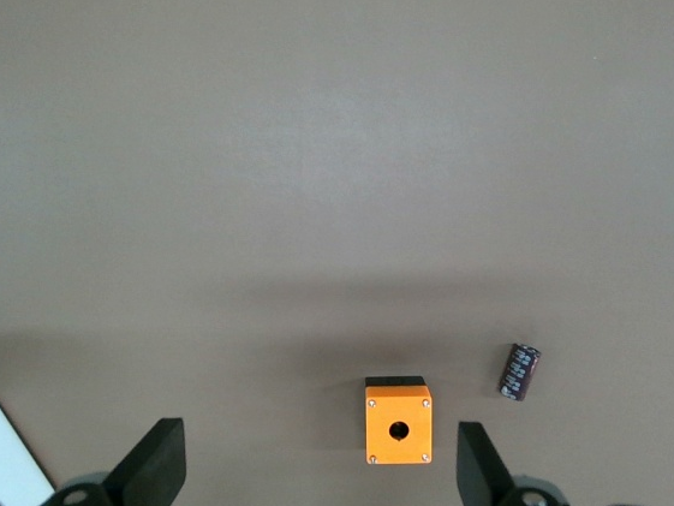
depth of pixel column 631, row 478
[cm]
56.5 cm.
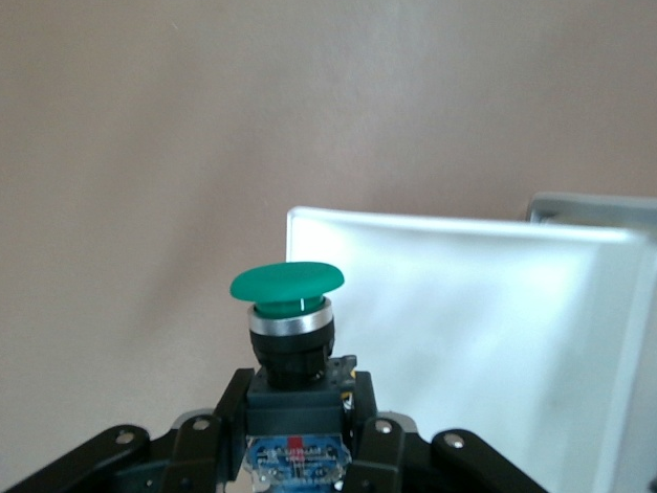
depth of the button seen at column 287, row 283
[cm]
13.2 cm.
